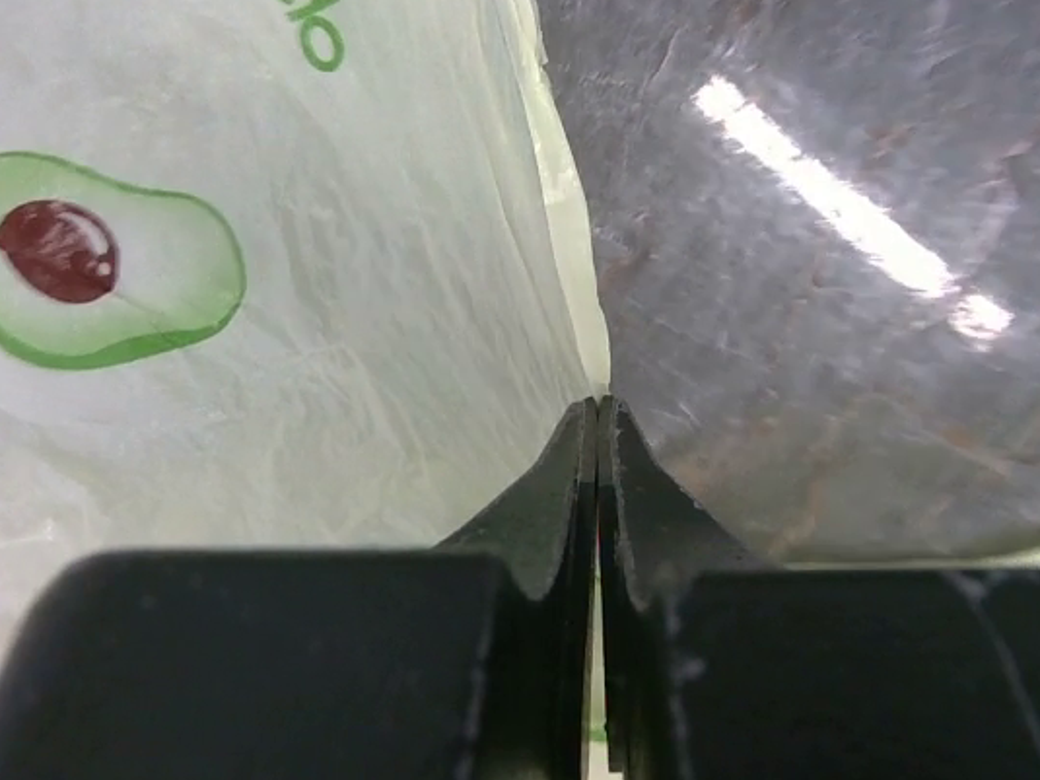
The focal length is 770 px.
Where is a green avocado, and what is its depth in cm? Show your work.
Position in the image: (102, 271)
Opposite edges: (110, 179), (110, 364)
Size in the image = 364 - 179 = 185 px
True size ≈ 3.9 cm
Depth = focal length * true size / size in the image = 770 * 3.9 / 185 = 16.2 cm
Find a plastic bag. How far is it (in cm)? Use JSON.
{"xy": [288, 310], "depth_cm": 16.2}
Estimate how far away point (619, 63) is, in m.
0.155
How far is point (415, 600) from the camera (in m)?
0.032
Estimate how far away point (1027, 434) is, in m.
0.181
